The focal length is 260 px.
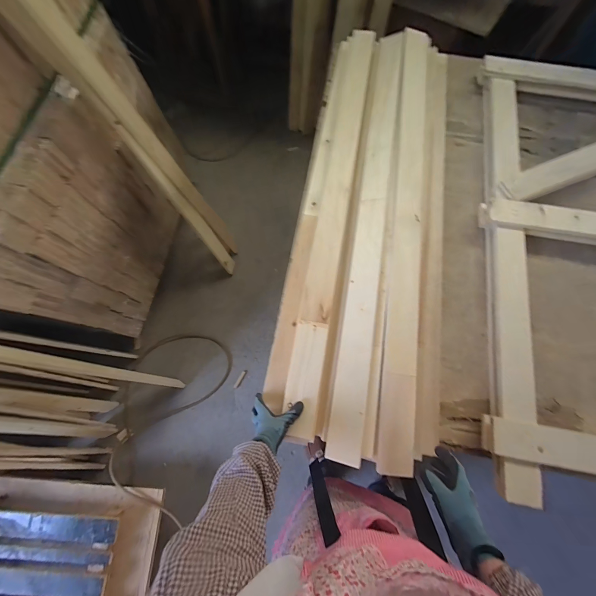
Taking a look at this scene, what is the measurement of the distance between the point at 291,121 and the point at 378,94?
930 millimetres

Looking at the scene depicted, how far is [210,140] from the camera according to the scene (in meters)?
1.537

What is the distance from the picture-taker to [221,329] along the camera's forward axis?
4.223ft

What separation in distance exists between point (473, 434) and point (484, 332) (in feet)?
0.786

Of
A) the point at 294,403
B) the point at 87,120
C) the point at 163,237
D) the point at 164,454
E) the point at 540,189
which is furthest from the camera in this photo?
the point at 163,237

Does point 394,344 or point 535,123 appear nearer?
point 394,344

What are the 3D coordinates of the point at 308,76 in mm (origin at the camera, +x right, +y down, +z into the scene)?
(57, -1154, 1377)

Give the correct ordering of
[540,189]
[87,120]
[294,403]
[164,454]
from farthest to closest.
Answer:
1. [164,454]
2. [87,120]
3. [540,189]
4. [294,403]

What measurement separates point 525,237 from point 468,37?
973 millimetres

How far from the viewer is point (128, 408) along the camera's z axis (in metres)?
1.187

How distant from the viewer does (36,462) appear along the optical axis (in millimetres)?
974

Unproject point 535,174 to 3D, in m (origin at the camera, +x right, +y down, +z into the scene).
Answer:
(0.633, -0.330, 0.703)

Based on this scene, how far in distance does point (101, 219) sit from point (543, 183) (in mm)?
1328

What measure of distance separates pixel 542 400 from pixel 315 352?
54.2cm

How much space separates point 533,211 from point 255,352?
3.650 ft

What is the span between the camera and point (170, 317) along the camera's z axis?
1.291 metres

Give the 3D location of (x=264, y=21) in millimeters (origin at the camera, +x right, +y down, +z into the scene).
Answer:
(-184, -1505, 1437)

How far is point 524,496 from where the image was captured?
52.2cm

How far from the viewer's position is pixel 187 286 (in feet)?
4.418

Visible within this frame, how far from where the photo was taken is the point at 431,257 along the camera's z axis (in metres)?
0.692

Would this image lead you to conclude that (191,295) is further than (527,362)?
Yes

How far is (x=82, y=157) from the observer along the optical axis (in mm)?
805
